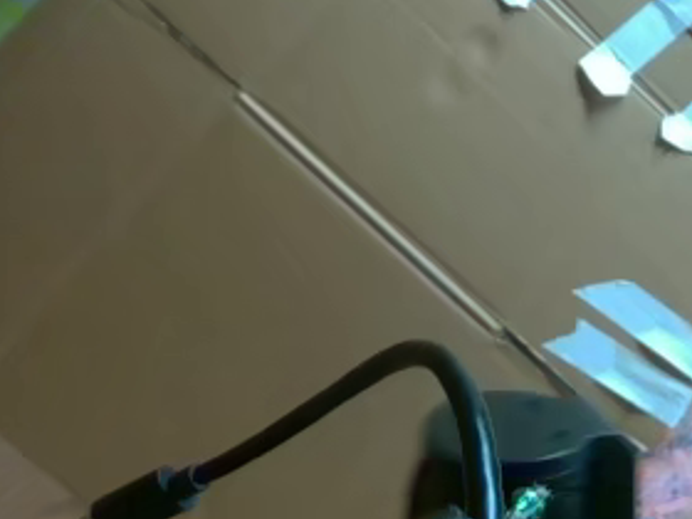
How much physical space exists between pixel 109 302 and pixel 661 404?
2.038 feet

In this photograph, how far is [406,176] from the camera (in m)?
0.895

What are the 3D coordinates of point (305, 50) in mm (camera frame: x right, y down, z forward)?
(-40, -227, 901)

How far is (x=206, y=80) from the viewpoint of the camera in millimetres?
909

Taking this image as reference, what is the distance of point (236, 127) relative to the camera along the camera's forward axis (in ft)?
2.976

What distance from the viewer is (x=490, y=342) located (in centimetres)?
89.1

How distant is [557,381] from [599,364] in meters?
0.052

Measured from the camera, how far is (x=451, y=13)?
88.8cm

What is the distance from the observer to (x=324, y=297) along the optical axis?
903 millimetres

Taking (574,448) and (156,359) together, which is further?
(156,359)

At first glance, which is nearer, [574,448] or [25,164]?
[574,448]

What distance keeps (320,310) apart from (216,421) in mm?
165

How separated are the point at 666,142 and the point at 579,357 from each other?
26.5 cm

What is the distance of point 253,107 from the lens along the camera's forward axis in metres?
0.906

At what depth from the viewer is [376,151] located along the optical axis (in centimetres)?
89.7

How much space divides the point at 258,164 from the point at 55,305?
260 millimetres

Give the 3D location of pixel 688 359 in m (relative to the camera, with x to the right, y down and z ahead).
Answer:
(0.395, 0.116, 0.875)

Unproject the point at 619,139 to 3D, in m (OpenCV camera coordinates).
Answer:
(0.309, -0.136, 0.875)

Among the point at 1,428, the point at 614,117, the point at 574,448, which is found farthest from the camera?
the point at 1,428

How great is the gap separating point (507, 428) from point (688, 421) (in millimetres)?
716

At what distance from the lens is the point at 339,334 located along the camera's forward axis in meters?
0.902

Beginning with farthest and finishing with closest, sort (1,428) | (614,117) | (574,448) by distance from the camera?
1. (1,428)
2. (614,117)
3. (574,448)

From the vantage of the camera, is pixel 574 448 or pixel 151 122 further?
pixel 151 122
